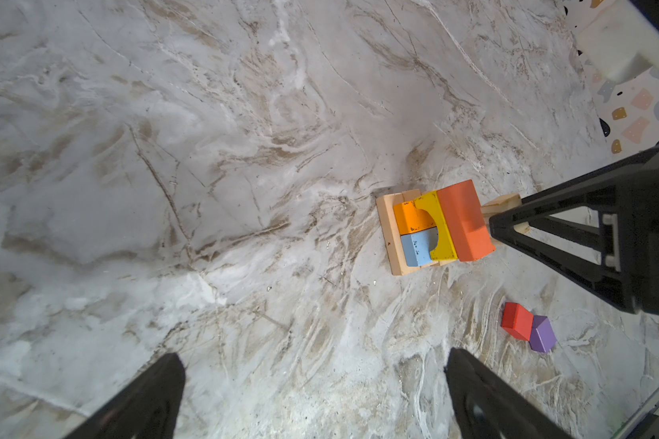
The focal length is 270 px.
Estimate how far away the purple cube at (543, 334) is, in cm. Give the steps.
Real size ≈ 4.0 cm
Edge pixels: (540, 352), (547, 318)
Size in pixels = √((547 - 540)² + (352 - 318)²) = 35 px
Distance from the camera = focal length × real size / size in pixels = 270 × 4.0 / 35 = 30.9 cm
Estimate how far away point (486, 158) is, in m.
0.365
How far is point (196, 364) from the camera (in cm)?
19.2
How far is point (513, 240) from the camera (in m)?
0.186
